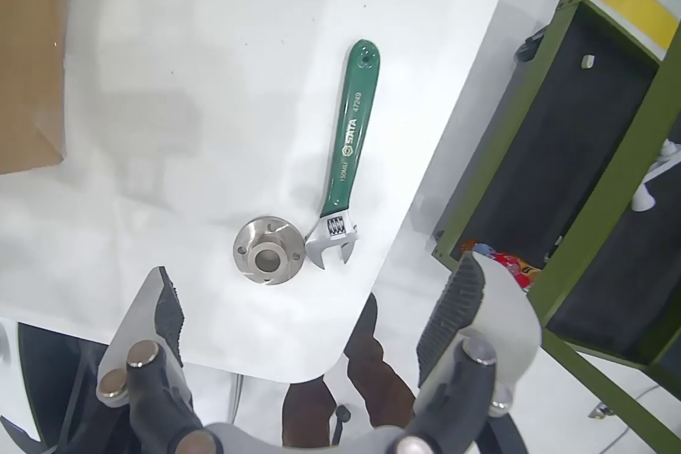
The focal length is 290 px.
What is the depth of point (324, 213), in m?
0.219
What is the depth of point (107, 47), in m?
0.175
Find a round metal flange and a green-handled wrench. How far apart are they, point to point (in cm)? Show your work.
Round metal flange: at (269, 254), depth ~ 22.6 cm
Green-handled wrench: at (334, 229), depth ~ 22.4 cm
Offset across the image ~ 5.3 cm
Depth offset = 22.6 - 22.4 = 0.2 cm
Distance = sqrt(offset across the image**2 + depth offset**2) = sqrt(5.3**2 + 0.2**2) = 5.3 cm
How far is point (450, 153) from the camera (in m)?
0.822
